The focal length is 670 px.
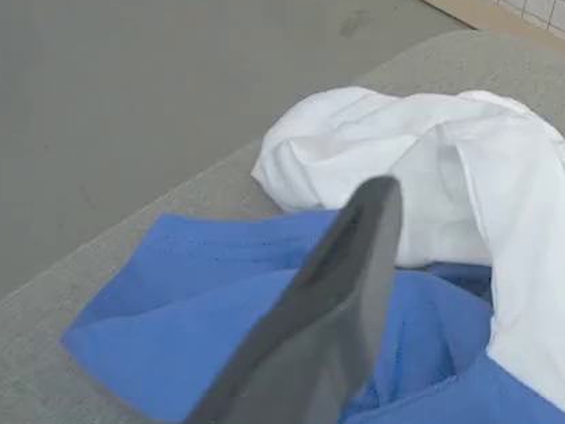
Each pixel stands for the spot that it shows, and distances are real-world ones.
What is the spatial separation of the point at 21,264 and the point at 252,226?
0.63 metres

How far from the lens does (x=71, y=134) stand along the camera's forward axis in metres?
1.03

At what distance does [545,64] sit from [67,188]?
67.4 cm

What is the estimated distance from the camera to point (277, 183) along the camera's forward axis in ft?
1.16

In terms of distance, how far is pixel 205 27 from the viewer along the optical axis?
1188 millimetres

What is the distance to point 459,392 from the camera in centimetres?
21.4

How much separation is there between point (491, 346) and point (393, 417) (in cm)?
3.9

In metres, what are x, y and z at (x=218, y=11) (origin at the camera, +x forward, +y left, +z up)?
(1.212, 0.107, 0.347)

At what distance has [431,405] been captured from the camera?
219 millimetres

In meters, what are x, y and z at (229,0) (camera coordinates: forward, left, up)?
(1.234, 0.092, 0.374)

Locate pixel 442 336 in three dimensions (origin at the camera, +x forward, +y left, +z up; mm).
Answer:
(234, -55, -44)

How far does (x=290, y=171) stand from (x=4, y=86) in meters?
0.87

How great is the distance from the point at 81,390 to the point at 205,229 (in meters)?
0.08

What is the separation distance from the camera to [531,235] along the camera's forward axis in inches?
9.13

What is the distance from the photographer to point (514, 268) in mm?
226

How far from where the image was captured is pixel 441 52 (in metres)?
0.49

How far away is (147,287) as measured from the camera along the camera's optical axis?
0.31 m

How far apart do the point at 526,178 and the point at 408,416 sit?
0.10m
